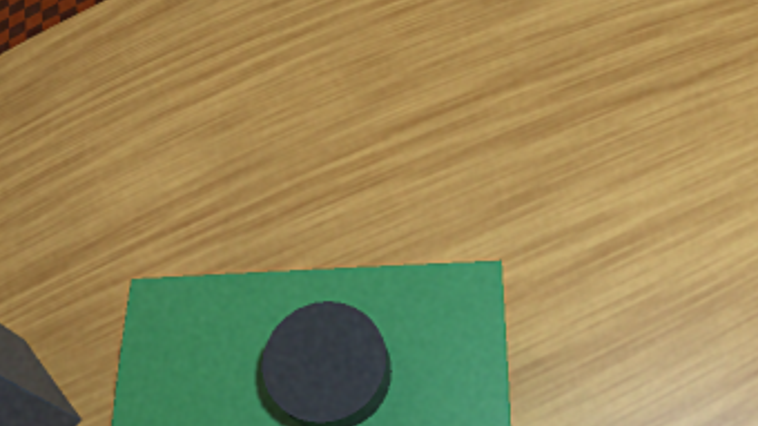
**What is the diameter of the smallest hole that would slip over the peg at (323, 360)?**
2.8 cm.

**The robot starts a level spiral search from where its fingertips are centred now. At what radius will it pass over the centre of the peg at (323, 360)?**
4.7 cm.

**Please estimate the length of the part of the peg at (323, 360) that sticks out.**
0.9 cm.

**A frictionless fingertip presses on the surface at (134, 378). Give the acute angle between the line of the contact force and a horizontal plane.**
90 degrees.

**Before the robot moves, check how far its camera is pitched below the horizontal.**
59 degrees.

